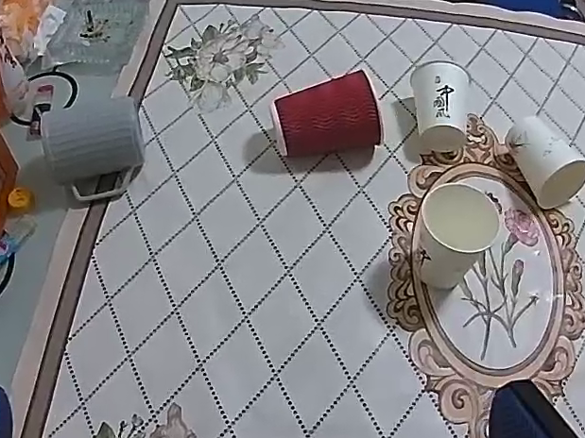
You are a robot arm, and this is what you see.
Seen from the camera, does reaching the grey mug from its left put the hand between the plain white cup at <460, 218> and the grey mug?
no

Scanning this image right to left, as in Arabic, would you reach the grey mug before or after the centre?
after

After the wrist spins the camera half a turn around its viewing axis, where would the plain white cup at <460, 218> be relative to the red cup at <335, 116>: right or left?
left

